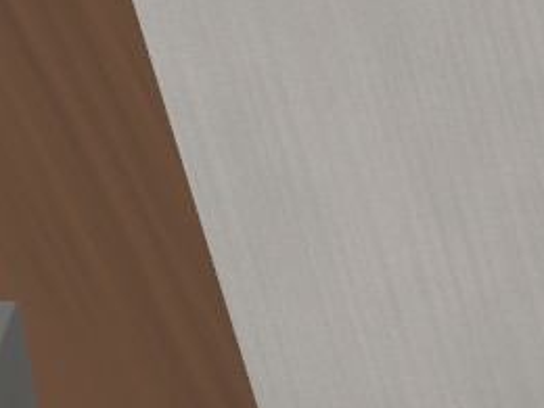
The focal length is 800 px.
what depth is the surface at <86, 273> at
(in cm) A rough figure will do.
Around 14 cm
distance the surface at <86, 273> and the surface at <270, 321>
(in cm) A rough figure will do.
Around 3 cm
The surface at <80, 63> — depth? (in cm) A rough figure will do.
Around 13 cm
